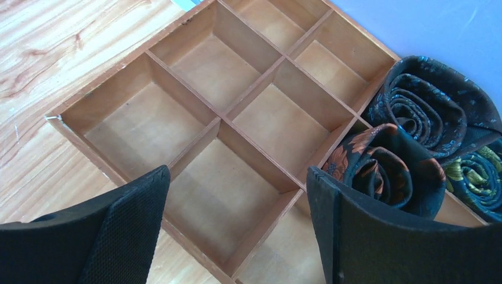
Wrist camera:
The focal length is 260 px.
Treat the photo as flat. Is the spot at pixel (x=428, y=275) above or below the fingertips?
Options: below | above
below
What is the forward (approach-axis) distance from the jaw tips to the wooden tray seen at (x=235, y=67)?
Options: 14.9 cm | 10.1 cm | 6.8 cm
14.9 cm
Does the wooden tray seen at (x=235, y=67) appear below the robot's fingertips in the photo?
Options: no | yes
no
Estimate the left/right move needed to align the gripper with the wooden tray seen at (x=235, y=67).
Left by 0.8 cm
